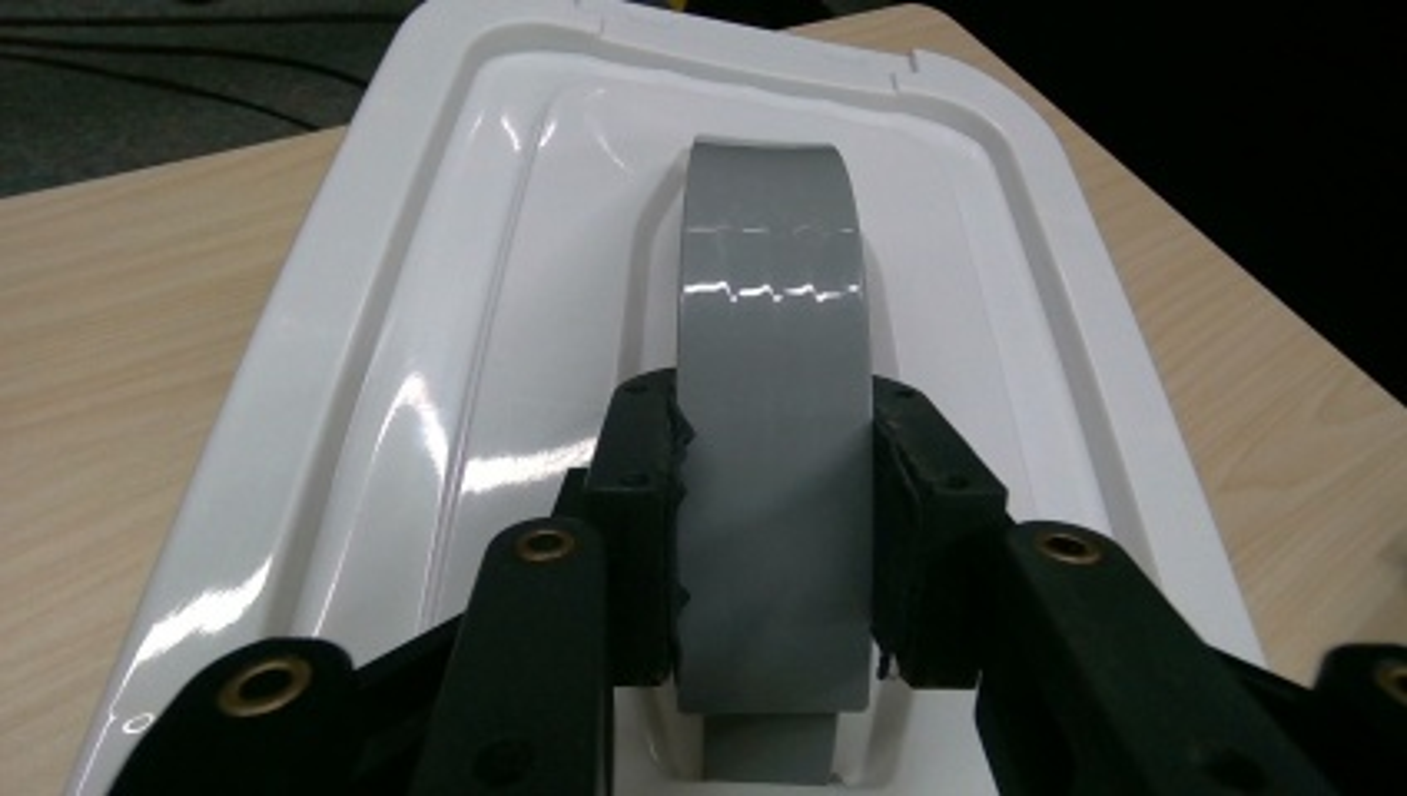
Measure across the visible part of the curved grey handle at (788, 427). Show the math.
Physical span ≈ 2.4 cm
Opposite edges: (691, 427), (871, 427)
Span in the image = 871 - 691 = 180 px
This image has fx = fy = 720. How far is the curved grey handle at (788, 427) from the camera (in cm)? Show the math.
Depth = focal length * physical span / span in the image = 720 * 2.4 / 180 = 9.6 cm
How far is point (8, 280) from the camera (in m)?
0.256
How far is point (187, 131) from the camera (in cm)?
112.7
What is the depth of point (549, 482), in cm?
16.7
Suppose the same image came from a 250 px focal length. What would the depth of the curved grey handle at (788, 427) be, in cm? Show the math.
Depth = focal length * physical span / span in the image = 250 * 2.4 / 180 = 3.3 cm
